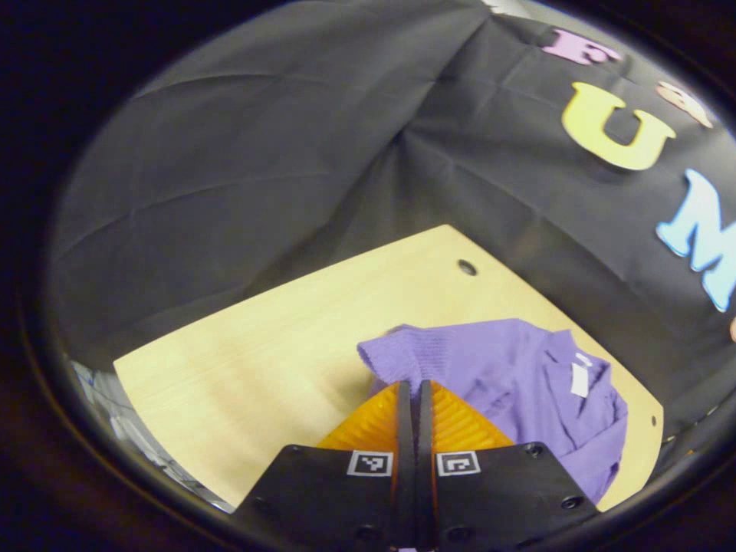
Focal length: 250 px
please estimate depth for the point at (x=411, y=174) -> About 86.6 centimetres.
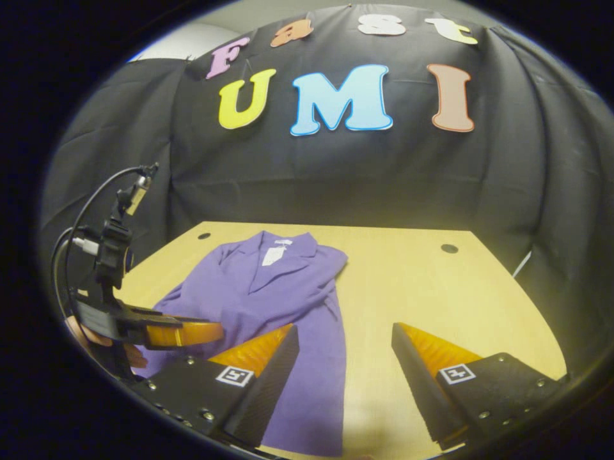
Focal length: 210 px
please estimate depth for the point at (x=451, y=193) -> About 53.8 centimetres.
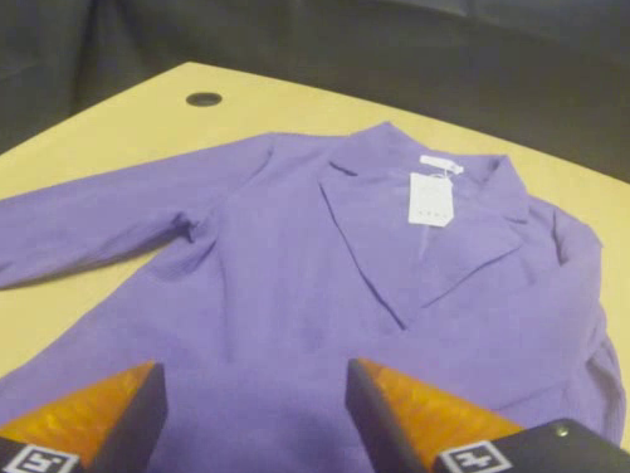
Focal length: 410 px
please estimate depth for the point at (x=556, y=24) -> About 42.6 centimetres.
